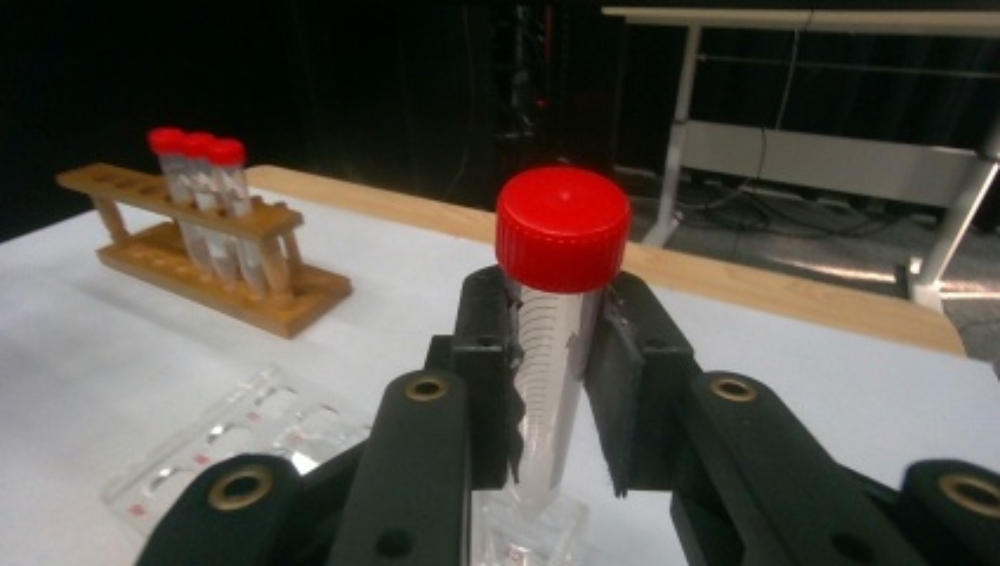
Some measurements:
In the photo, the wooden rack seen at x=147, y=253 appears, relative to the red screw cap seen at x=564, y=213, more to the left.
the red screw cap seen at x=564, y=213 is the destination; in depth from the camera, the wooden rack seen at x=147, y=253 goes closer
